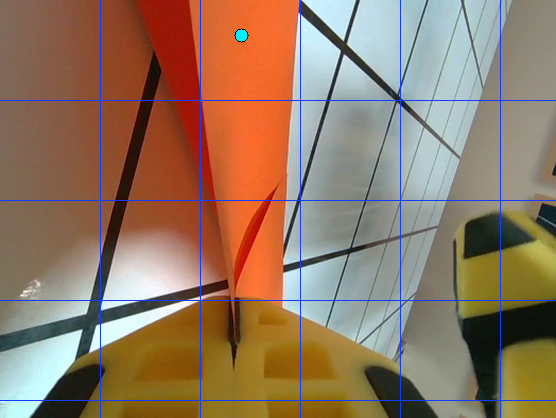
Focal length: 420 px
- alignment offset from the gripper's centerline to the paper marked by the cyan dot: 2 millimeters to the right / 54 millimeters up
